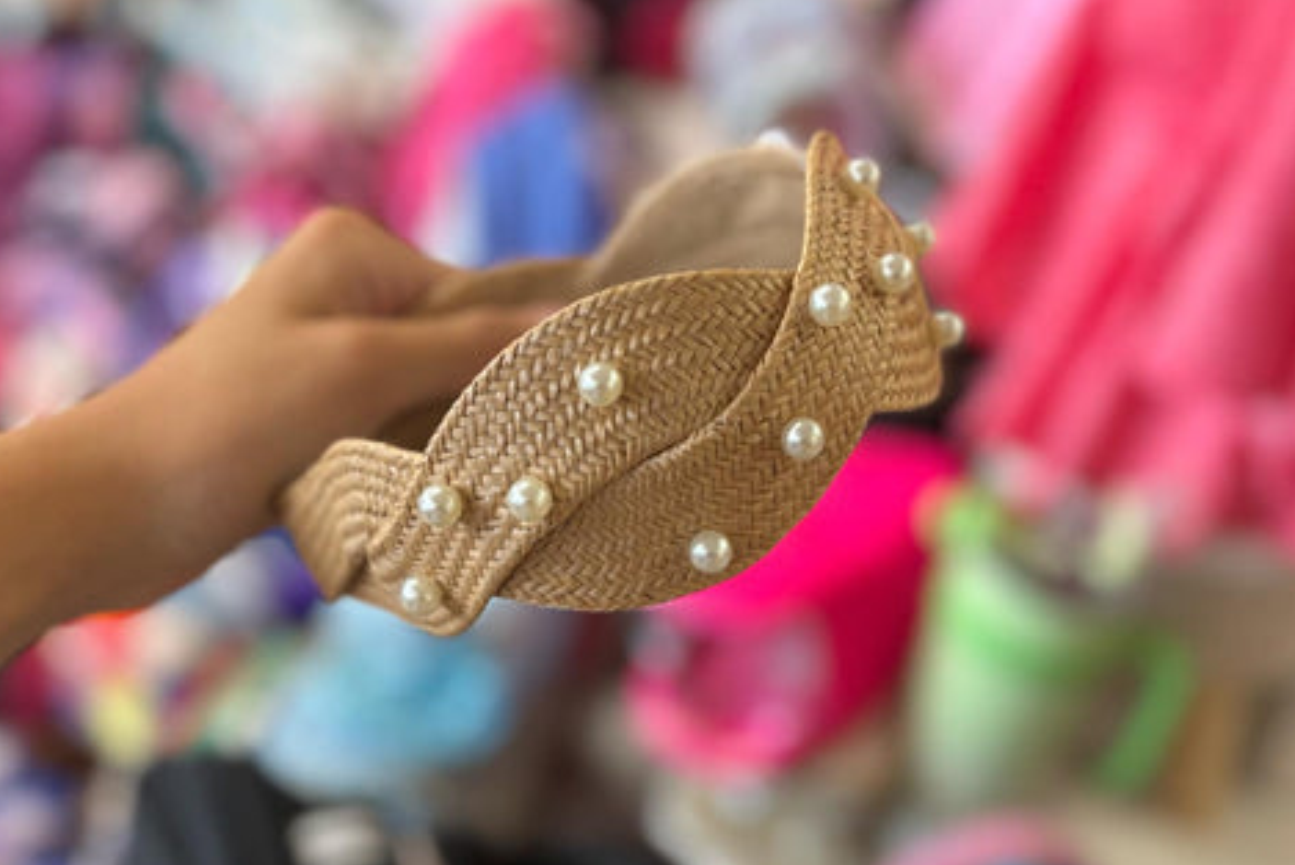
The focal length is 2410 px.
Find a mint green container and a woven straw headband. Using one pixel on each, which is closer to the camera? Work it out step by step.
Mint green container: at (1031, 678), depth ≈ 141.2 cm
Woven straw headband: at (647, 404), depth ≈ 46.0 cm
Depths: 46.0 < 141.2
Closer: woven straw headband
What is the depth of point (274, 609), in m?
1.532
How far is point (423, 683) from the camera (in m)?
1.447
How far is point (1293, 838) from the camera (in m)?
1.565
